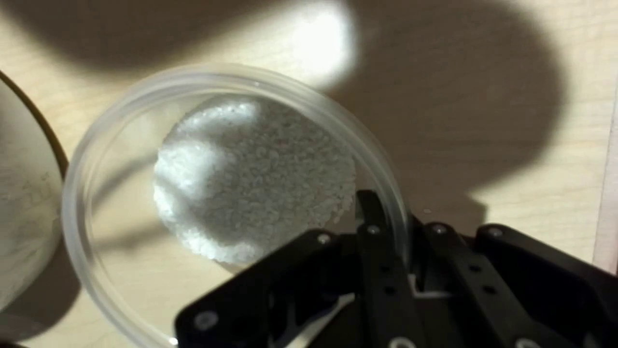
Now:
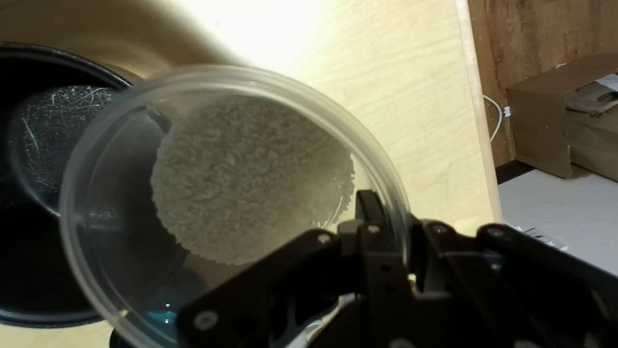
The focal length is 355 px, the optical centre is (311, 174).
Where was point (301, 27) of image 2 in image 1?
[287, 56]
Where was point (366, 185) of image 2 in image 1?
moved
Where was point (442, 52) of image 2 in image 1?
[559, 167]
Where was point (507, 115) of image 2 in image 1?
out of view
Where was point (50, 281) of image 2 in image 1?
out of view
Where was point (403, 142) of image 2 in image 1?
hidden
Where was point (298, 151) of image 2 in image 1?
moved
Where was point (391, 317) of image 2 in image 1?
on the gripper
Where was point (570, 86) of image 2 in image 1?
out of view
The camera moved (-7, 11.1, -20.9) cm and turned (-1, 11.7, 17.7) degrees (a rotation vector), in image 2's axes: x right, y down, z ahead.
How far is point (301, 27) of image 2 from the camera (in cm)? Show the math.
Same point in image 1: (287, 56)
Lens distortion: small
Without the rotation = (287, 56) rotated by (1, -11.7, -17.7) degrees = (175, 69)
Parallax in x = 175 − 301 = -126 px
Pixels from centre = 175 − 311 = -136 px
Depth = (focal length × move right − pixels from centre × move ahead) ÷ parallax = (355 × (-7) − (-136) × (-20.9)) ÷ (-126) = (-2485 − 2842.4) ÷ (-126) = -5327.4 ÷ (-126) = 42.3 cm
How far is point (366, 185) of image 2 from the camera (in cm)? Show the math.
Same point in image 1: it moved, so can't triangulate
Depth by eye ≈ 17.9 cm
